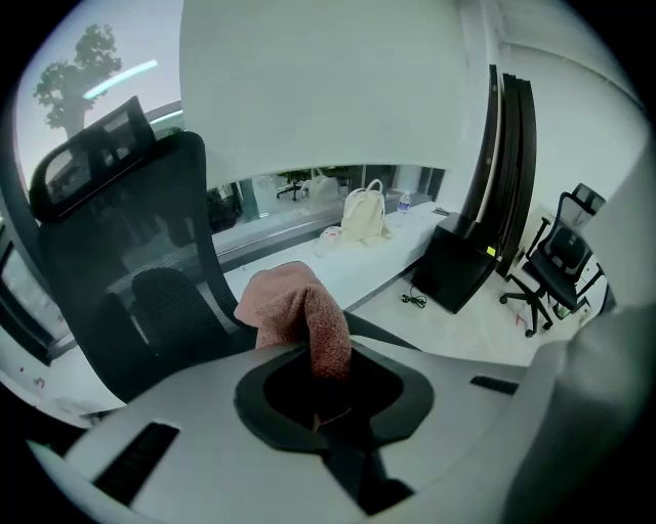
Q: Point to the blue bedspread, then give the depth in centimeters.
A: I can't answer that: there isn't a blue bedspread in the photo.
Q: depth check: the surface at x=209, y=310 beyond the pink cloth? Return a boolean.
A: True
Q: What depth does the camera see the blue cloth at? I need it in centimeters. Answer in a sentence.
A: This image doesn't seem to have a blue cloth in it.
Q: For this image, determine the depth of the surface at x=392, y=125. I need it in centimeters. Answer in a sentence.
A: Its depth is about 52.2cm.
